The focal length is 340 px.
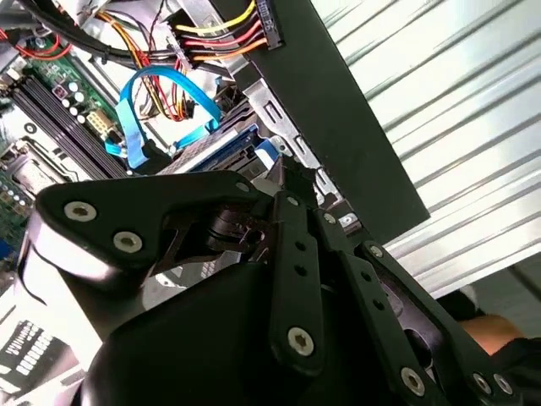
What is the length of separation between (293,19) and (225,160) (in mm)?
87

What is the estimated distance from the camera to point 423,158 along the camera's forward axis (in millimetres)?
364

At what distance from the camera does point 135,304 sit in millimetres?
72

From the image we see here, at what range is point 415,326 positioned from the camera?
0.10 meters

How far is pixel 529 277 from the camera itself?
17.06 inches

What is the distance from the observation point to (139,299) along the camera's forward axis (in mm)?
73

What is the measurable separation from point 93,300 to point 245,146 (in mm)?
143

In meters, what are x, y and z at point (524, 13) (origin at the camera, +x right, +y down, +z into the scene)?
(0.229, -0.168, 0.297)

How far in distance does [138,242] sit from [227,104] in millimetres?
241

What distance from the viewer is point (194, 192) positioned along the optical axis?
0.323ft

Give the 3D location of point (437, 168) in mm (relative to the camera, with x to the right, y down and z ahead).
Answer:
(186, -36, 369)

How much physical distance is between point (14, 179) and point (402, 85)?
414mm

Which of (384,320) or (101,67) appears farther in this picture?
(101,67)

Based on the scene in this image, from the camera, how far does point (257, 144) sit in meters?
0.20

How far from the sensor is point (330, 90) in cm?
16.3

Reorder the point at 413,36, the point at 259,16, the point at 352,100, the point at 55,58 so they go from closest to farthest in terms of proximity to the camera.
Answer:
1. the point at 259,16
2. the point at 352,100
3. the point at 55,58
4. the point at 413,36

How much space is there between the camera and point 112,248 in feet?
0.22

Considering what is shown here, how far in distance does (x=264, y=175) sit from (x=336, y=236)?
9.4cm

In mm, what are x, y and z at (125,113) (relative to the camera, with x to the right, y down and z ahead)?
(-65, -40, 152)

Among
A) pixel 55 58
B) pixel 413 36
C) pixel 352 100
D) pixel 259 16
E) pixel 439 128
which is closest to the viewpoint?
pixel 259 16

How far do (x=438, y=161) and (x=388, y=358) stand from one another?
13.57 inches

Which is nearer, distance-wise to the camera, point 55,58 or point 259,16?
point 259,16

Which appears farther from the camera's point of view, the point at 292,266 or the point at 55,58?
the point at 55,58
